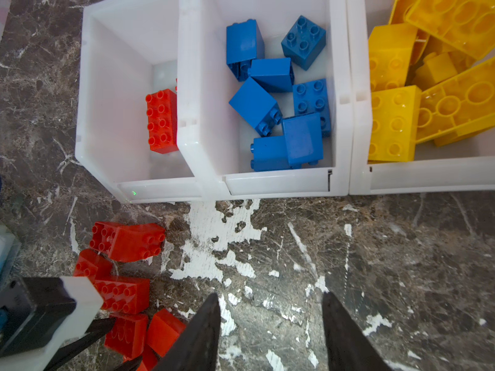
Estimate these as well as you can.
TCP to the long red lego at (161, 112) along tool axis: 182 millimetres
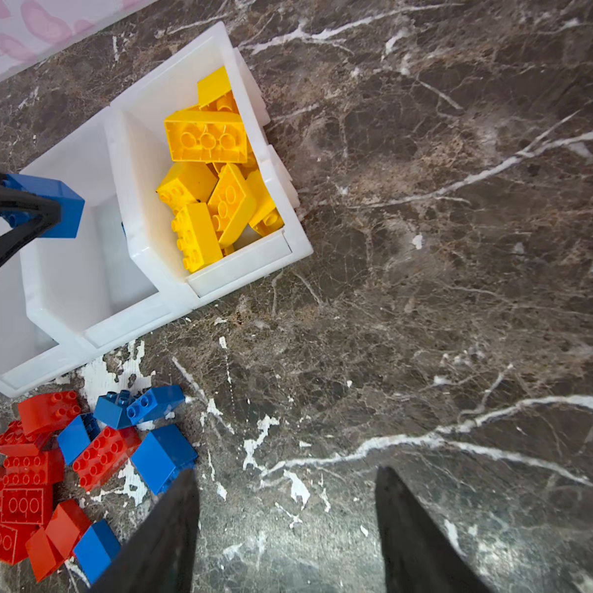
TCP to the yellow brick at (196, 243) along tool axis: 197 millimetres
